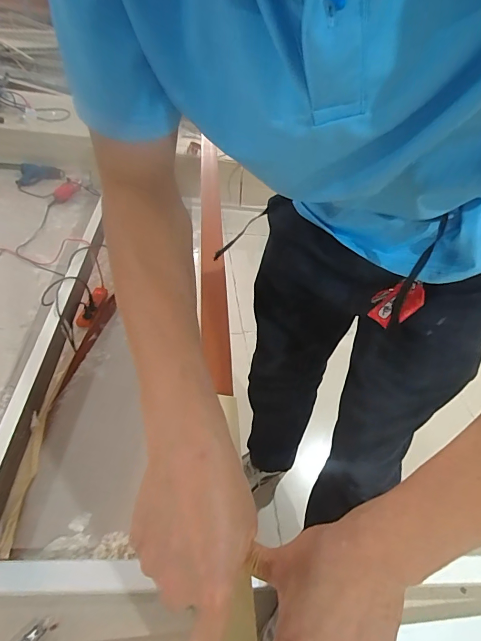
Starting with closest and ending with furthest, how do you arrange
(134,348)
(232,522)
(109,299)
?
(232,522), (134,348), (109,299)

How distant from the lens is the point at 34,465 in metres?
1.053

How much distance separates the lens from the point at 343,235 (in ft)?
1.645

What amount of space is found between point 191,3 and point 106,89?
84mm

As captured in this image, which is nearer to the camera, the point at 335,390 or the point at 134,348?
the point at 134,348

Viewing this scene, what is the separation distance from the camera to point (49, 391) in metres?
1.191

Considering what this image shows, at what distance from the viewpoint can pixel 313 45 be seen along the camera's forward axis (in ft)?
0.589

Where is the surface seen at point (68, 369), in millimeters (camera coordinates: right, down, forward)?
(-603, 173, 1293)

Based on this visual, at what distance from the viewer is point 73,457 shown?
1104 millimetres

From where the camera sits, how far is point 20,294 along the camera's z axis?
5.027 feet

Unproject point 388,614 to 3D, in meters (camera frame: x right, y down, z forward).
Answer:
(0.101, 0.201, 0.252)

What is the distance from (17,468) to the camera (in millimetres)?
1005

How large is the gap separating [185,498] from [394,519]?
13.7 cm

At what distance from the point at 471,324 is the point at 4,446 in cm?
106.6

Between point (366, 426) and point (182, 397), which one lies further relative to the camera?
point (366, 426)

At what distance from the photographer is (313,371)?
84.2 cm

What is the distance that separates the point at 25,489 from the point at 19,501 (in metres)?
0.031

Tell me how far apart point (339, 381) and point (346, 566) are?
62.2 centimetres

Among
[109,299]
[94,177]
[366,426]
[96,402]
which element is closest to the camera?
[366,426]

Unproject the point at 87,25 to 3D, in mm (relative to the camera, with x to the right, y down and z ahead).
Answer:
(-97, -187, 233)

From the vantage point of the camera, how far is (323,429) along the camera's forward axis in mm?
965

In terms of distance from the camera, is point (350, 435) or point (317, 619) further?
point (350, 435)

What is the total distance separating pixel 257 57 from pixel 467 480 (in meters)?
0.281
